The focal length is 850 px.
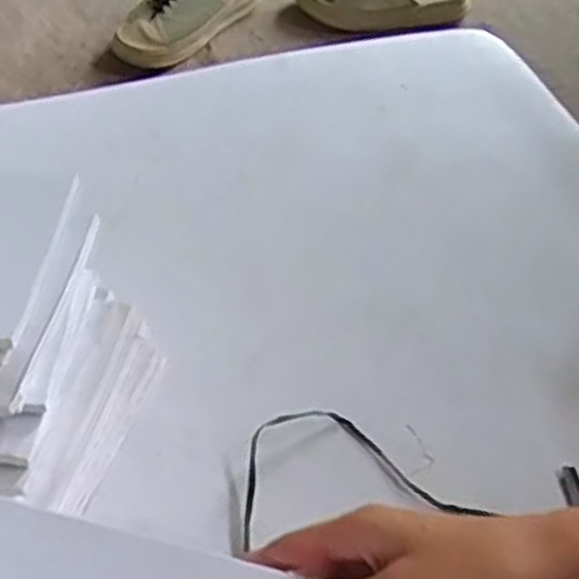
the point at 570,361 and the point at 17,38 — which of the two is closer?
the point at 570,361

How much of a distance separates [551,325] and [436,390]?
12.9 cm

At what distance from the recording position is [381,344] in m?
0.73

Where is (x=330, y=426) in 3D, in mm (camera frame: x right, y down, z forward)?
(32, 106, 663)

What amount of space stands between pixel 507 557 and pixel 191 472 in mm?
351

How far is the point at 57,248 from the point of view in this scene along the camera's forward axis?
58.3cm

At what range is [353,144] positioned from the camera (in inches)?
33.66

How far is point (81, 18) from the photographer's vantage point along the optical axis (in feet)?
3.86

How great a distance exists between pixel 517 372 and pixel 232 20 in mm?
663

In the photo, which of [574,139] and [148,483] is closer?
[148,483]

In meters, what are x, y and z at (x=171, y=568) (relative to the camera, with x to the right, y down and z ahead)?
(-0.053, 0.124, 0.386)

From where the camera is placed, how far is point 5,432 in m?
0.53

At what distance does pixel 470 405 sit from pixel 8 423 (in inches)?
14.10

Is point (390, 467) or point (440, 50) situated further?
point (440, 50)

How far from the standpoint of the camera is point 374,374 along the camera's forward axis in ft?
2.34

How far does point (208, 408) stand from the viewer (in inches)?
26.98

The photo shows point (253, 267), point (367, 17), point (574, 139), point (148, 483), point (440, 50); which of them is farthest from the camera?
point (367, 17)

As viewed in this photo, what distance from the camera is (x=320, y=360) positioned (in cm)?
72.1

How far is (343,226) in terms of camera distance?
0.80m

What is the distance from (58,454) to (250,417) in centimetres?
15.3

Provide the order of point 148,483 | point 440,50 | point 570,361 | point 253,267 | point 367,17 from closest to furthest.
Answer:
point 148,483 → point 570,361 → point 253,267 → point 440,50 → point 367,17

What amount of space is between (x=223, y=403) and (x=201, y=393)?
1.9 cm

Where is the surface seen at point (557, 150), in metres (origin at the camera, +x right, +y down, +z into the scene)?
(0.280, -0.146, 0.876)
